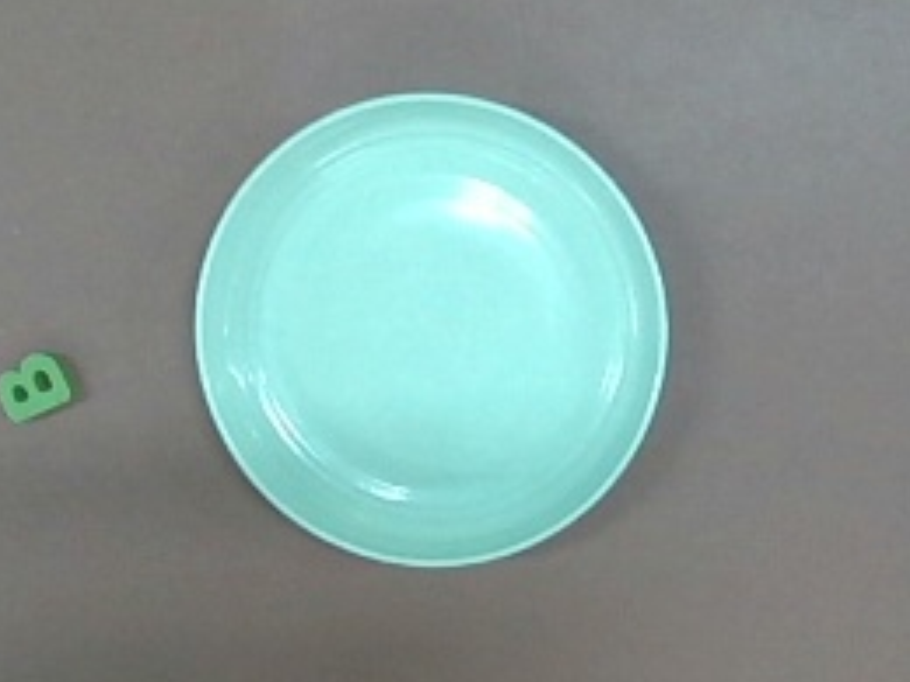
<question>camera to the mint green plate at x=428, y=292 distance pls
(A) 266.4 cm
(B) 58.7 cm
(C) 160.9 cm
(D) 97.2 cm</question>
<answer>B</answer>
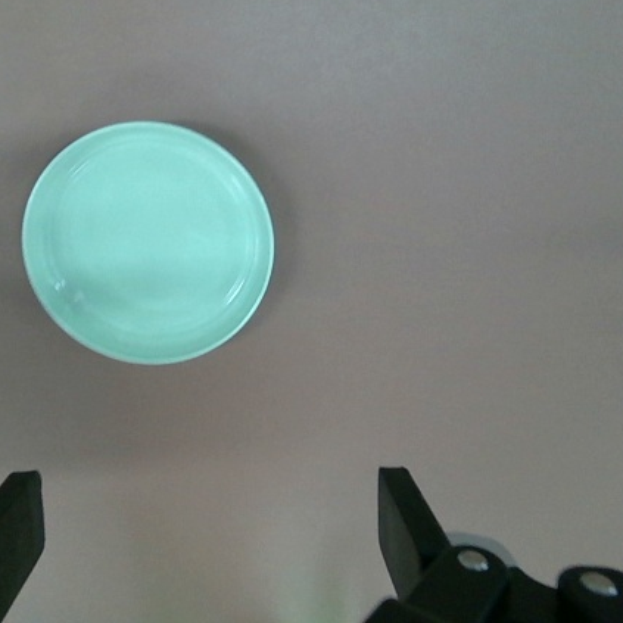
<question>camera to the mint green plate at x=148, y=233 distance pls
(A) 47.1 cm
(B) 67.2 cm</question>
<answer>A</answer>
